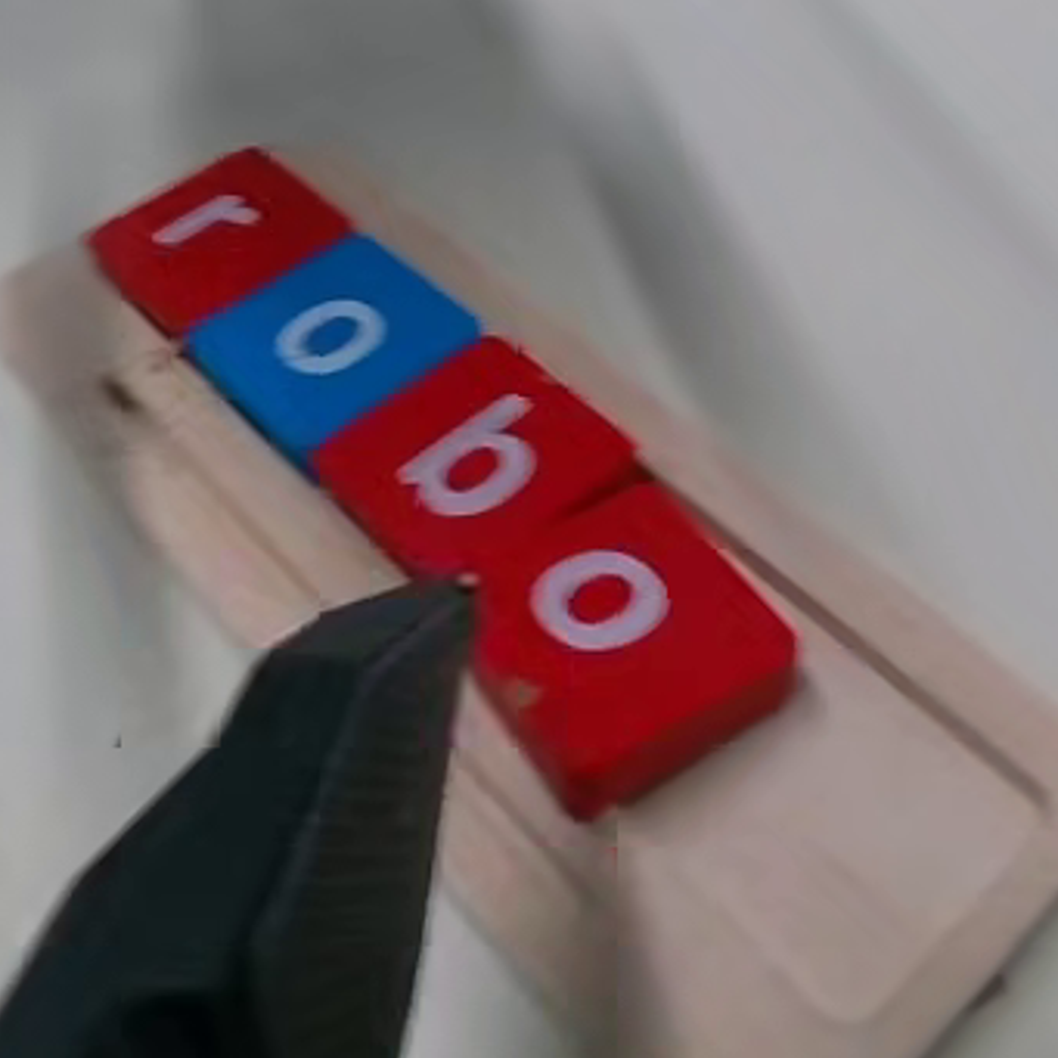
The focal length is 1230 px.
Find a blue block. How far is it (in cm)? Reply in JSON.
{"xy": [349, 327], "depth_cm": 16.9}
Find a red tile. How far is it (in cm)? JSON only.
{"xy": [231, 228], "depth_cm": 18.3}
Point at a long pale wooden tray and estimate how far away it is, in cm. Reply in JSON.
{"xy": [767, 935], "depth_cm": 12.8}
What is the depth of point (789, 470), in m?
0.169
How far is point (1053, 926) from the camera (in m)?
0.131
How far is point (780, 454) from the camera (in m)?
0.171
